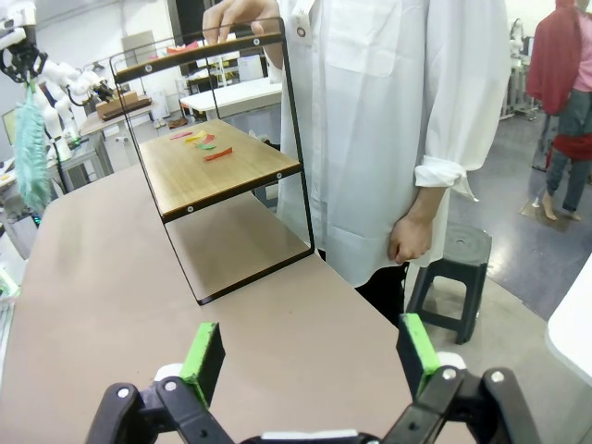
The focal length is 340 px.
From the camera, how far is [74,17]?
368.1 centimetres

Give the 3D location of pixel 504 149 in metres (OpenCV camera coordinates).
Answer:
(1.985, -0.773, 2.681)

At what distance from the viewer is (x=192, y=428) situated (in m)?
0.077

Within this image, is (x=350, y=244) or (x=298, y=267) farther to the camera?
(x=350, y=244)

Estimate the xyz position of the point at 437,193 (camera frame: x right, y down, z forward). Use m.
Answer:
(0.232, -0.061, 0.514)

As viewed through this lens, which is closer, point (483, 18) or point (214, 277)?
point (483, 18)

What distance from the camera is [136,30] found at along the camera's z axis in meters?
4.537

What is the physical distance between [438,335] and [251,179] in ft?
3.865

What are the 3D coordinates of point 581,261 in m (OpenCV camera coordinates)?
(1.640, 0.177, 1.405)

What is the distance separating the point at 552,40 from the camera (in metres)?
1.191

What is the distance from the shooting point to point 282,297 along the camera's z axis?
47.8 cm

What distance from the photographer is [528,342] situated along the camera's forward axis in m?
1.119

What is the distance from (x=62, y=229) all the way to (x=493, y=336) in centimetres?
161.0

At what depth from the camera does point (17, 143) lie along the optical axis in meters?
0.500

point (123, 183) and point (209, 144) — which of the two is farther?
point (123, 183)

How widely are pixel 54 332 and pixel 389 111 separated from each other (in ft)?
2.194

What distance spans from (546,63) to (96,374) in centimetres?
223.3

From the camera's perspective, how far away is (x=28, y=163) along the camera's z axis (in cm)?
48.9

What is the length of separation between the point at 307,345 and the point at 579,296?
1.368 ft

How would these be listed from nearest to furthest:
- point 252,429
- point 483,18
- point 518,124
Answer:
point 252,429 < point 483,18 < point 518,124

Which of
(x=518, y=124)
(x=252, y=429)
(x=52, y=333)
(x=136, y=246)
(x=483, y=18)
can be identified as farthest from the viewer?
(x=518, y=124)

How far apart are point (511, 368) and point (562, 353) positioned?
98.8cm

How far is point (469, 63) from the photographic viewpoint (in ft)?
1.262
